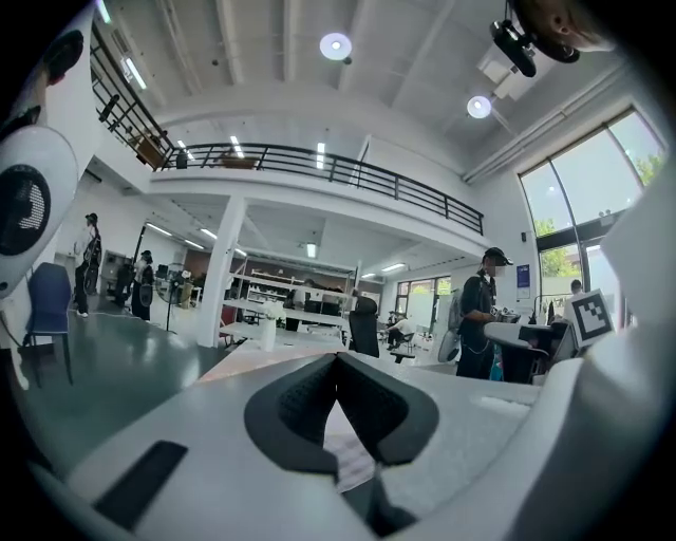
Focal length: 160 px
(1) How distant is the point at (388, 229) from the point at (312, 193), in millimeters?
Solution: Approx. 1371 millimeters
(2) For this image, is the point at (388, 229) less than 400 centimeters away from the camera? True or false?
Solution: True
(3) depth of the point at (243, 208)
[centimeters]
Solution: Approx. 227.5 centimeters
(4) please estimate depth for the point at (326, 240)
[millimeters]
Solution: Approx. 4039 millimeters
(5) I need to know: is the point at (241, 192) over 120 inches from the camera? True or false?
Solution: False
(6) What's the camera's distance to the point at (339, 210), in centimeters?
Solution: Approx. 235.5 centimeters
